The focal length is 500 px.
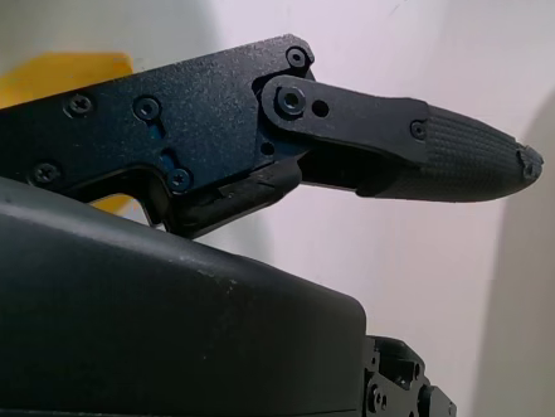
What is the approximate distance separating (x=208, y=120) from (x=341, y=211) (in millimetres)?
468

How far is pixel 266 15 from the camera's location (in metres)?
0.346

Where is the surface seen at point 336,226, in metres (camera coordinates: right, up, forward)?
(0.065, -0.019, 0.535)

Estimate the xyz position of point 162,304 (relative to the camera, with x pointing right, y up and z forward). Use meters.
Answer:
(-0.014, -0.012, 0.065)

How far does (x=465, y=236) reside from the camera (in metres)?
0.666

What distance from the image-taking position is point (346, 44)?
1.540ft

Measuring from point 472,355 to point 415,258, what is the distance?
0.473ft

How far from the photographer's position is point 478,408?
59.2cm

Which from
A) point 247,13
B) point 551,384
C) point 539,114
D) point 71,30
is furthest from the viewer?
point 539,114

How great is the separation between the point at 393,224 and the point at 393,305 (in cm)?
11.5

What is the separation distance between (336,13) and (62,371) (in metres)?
0.438

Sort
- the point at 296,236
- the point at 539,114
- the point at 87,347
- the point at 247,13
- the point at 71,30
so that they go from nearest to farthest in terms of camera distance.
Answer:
the point at 87,347, the point at 71,30, the point at 247,13, the point at 296,236, the point at 539,114

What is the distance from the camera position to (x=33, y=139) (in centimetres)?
7.5

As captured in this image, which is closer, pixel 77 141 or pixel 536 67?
pixel 77 141

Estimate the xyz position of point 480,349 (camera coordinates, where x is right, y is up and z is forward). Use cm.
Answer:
(25.6, -17.8, 61.2)

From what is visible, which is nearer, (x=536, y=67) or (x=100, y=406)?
(x=100, y=406)

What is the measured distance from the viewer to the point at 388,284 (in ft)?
2.241

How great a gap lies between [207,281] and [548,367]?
63.6cm

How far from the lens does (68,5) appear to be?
0.217 m

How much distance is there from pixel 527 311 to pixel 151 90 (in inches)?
25.22

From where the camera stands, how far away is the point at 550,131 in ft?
2.210

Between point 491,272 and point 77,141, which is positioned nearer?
point 77,141

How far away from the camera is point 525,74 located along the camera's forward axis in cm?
71.7
